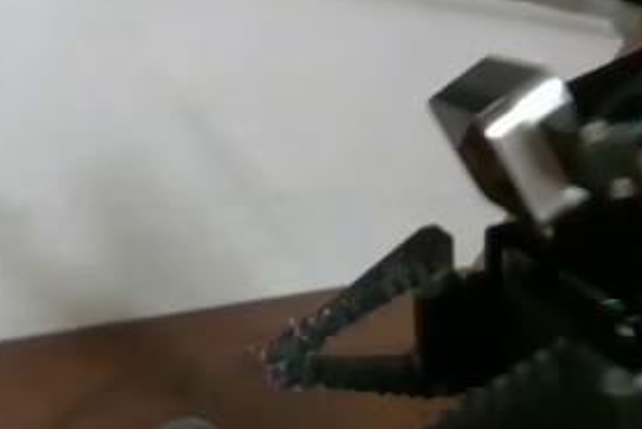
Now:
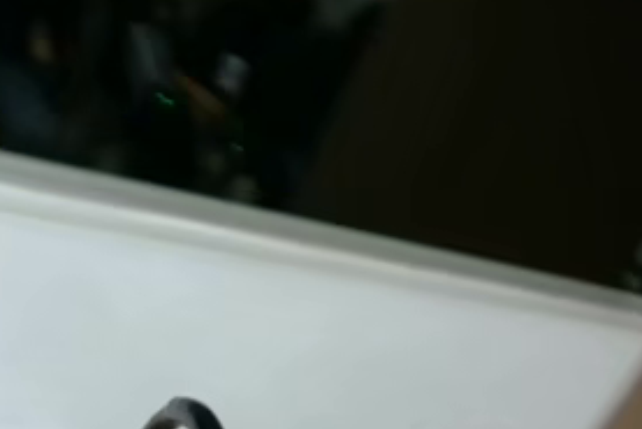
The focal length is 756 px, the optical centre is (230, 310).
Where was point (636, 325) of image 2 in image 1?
[596, 29]
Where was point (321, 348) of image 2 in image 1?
[232, 76]
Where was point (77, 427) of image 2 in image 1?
out of view
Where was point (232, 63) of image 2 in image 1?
out of view
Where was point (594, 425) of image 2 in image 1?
hidden
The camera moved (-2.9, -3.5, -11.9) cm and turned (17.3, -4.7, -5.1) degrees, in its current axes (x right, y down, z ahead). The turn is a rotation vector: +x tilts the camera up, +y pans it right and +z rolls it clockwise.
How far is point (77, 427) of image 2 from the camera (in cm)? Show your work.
Same point in image 1: out of view, so can't triangulate
Depth ≈ 67.0 cm
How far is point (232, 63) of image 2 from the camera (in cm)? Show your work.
Same point in image 1: out of view, so can't triangulate
Depth ≈ 68.7 cm
